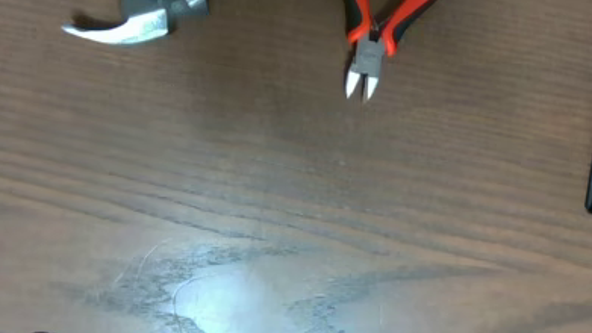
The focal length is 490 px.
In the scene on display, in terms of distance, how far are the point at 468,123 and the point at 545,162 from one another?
1.86 inches

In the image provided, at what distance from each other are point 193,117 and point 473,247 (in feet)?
0.522

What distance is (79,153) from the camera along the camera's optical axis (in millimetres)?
243

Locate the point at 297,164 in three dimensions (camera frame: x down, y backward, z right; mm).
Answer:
(-1, -248, 1)

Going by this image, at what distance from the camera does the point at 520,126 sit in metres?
0.252

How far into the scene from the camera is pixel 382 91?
0.248m

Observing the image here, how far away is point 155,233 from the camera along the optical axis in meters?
0.248

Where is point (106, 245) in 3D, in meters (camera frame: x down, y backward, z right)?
(0.040, -0.247, -0.095)

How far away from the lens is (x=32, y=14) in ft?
0.778

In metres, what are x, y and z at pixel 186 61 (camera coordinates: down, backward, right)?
(-0.051, -0.242, -0.053)

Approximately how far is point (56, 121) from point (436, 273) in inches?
8.11

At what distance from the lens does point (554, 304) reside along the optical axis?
26.0cm

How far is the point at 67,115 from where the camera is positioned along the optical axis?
24.1 cm

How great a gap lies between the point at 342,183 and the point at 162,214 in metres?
0.092

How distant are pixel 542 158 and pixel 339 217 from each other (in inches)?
4.36

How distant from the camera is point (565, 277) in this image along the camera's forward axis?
25.9 centimetres

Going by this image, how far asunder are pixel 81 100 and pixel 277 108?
3.74 inches

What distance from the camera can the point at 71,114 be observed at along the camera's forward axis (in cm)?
24.1
